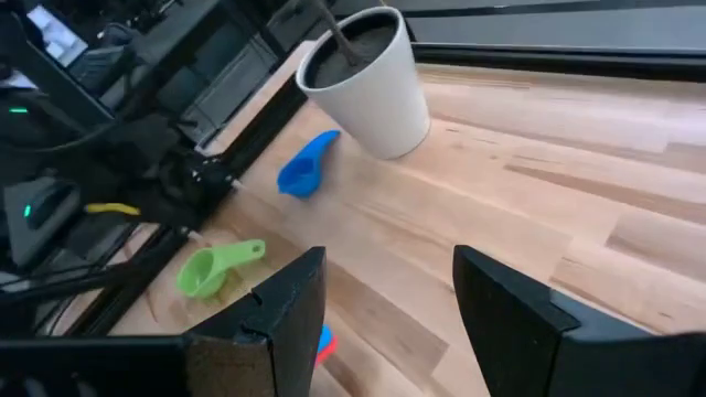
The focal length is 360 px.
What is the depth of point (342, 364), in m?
0.340
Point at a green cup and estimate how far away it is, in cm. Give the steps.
Position in the image: (202, 275)
Endpoints: (181, 290), (245, 241)
Size in the image = √((245 − 181)² + (290 − 241)²) = 81 px
Actual size ≈ 11.2 cm
Depth = focal length × actual size / size in the image = 360 × 11.2 / 81 = 49.8 cm
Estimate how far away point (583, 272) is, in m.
0.284
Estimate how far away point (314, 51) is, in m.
0.429
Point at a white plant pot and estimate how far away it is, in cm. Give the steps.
Position in the image: (373, 103)
Endpoints: (337, 122), (411, 49)
Size in the image = √((411 − 337)² + (122 − 49)²) = 104 px
Actual size ≈ 11.0 cm
Depth = focal length × actual size / size in the image = 360 × 11.0 / 104 = 38.1 cm
